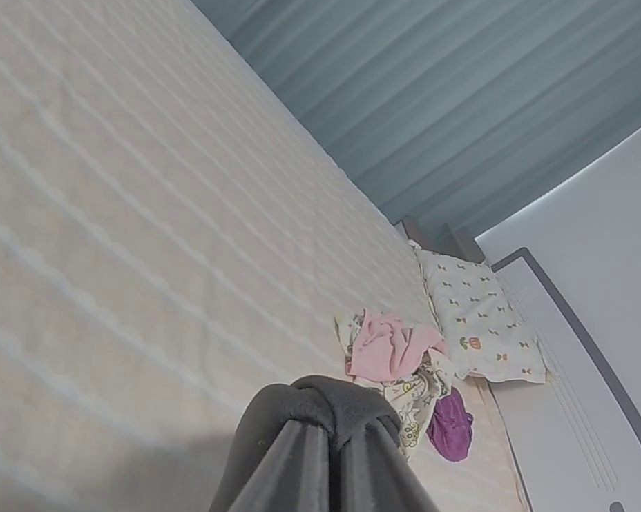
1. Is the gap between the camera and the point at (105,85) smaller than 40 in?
Yep
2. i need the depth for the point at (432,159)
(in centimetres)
172.2 cm
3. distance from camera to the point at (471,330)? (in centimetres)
120.8 cm
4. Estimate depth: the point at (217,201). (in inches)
22.0 in
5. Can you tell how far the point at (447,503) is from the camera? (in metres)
0.601 m
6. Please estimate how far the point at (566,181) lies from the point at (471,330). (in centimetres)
118.8 cm
